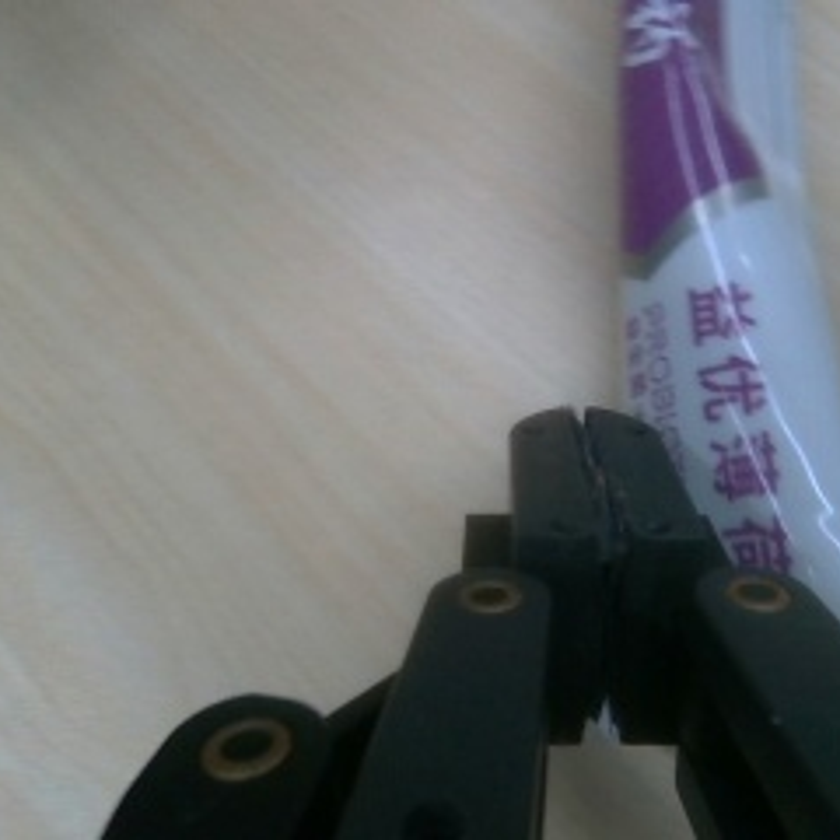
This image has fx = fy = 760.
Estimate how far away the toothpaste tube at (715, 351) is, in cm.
10.3
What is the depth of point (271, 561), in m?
0.123
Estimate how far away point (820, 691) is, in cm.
5.7
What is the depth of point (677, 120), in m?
0.126
